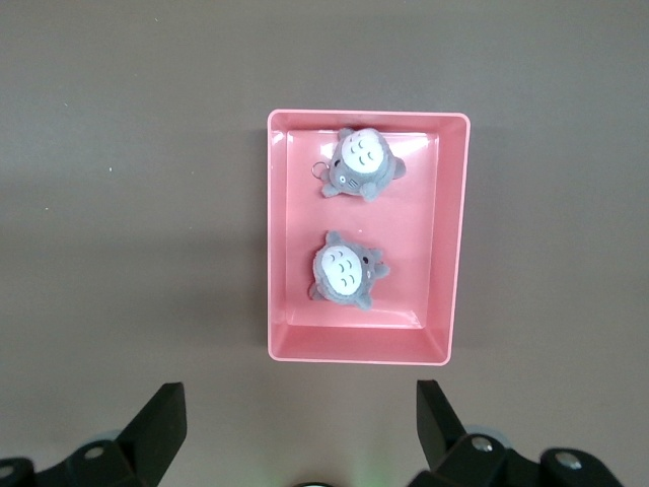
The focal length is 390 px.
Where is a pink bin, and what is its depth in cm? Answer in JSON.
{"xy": [413, 222], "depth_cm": 58.3}
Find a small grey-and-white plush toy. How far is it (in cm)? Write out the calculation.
Position in the image: (348, 268)
Edge pixels: (313, 260), (372, 285)
Span in the image = sqrt((372 - 313)^2 + (285 - 260)^2) = 64 px
Actual span ≈ 8.9 cm
Distance = focal length * actual span / span in the image = 390 * 8.9 / 64 = 54.2 cm
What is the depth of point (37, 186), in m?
0.59
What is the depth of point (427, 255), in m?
0.59
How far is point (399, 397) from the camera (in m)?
0.63
